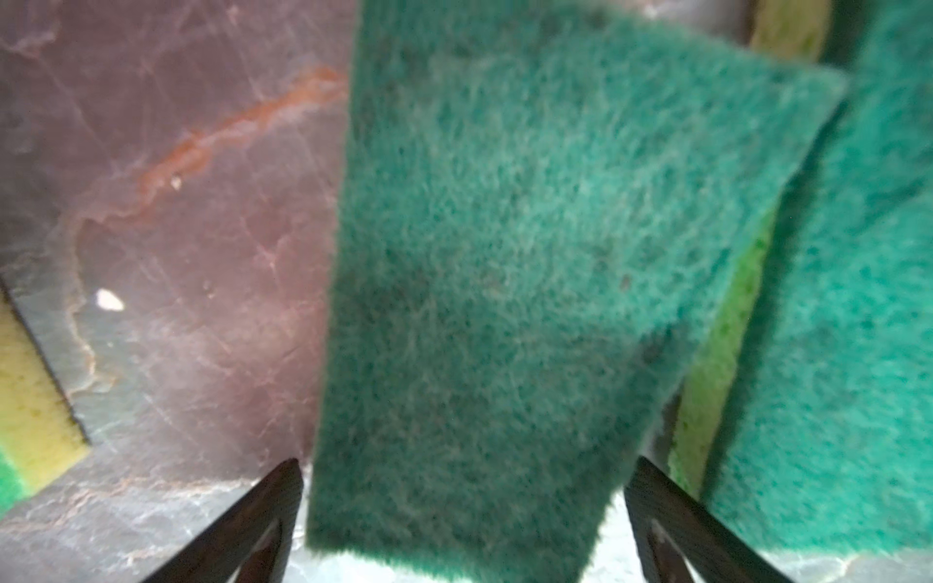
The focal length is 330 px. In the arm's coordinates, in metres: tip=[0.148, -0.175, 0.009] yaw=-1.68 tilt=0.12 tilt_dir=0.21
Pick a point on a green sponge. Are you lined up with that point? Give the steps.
Green sponge: at (824, 478)
Going straight down, the gripper lands at: (460, 464)
Error right in the picture ~ 0.079 m
Error up in the picture ~ 0.020 m, ignoring height (the point only appears below the landing spot because of the viewpoint)
Picture right, in the arm's axes = (cos(yaw), sin(yaw)) = (cos(-1.68), sin(-1.68)) = (-0.109, -0.994)
Picture up, in the arm's axes = (-sin(yaw), cos(yaw)) = (0.994, -0.109)
Move = error right * picture right + error up * picture up = 0.079 * (-0.109, -0.994) + 0.020 * (0.994, -0.109) = (0.011, -0.081) m
Goal = tip + move = (0.148, -0.175) + (0.011, -0.081) = (0.159, -0.256) m
Length of the move = sqrt(0.011**2 + (-0.081)**2) = 0.082 m
Lined up (within 0.02 m)? 0.082 >= 0.02, so no
